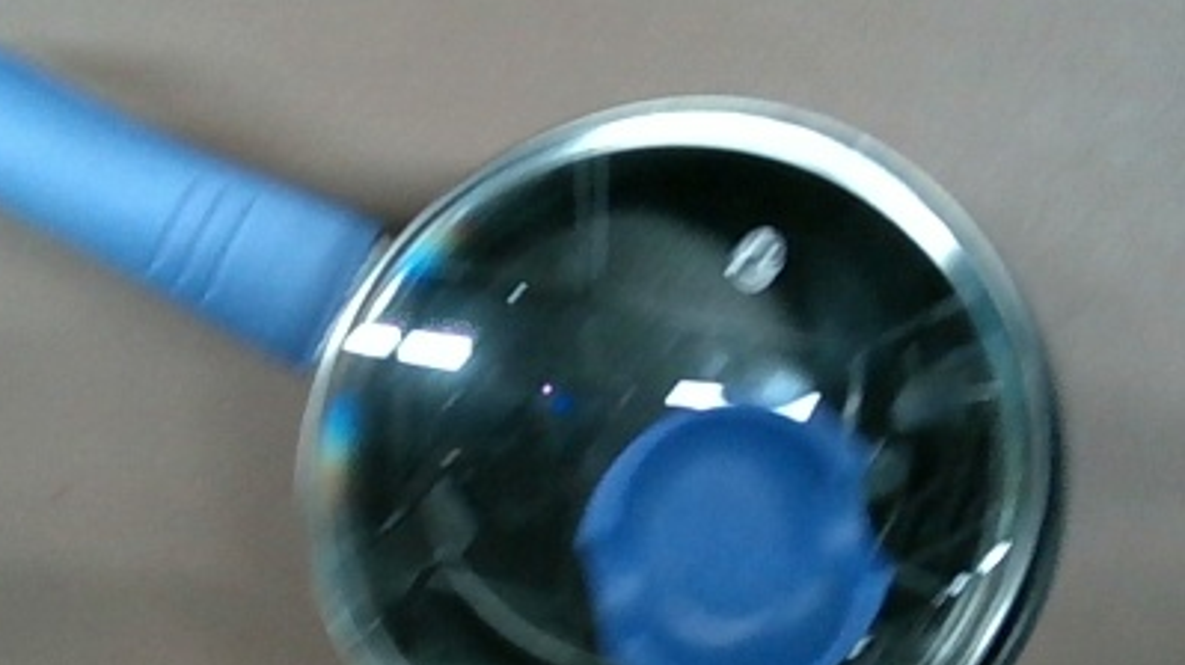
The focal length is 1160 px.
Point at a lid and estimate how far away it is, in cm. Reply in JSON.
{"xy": [681, 446], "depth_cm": 21.8}
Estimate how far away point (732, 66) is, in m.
0.331
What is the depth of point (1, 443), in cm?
34.7
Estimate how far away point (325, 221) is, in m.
0.262
